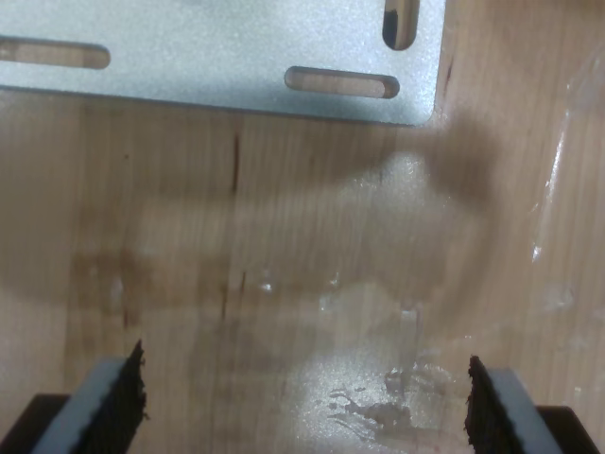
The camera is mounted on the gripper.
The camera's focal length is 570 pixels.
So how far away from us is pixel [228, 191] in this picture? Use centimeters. 16.7
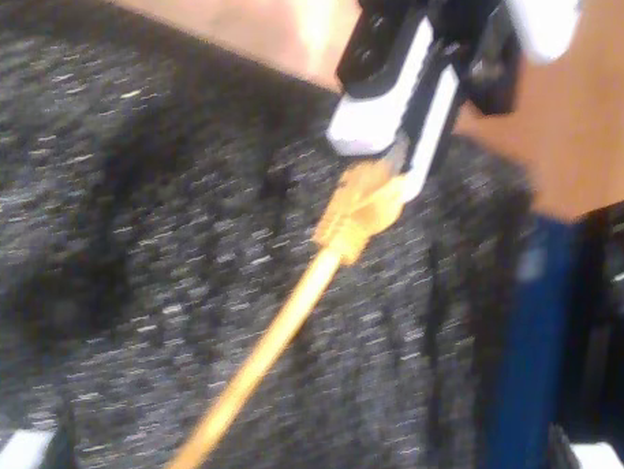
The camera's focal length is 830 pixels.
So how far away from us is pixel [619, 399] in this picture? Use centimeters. 63.7
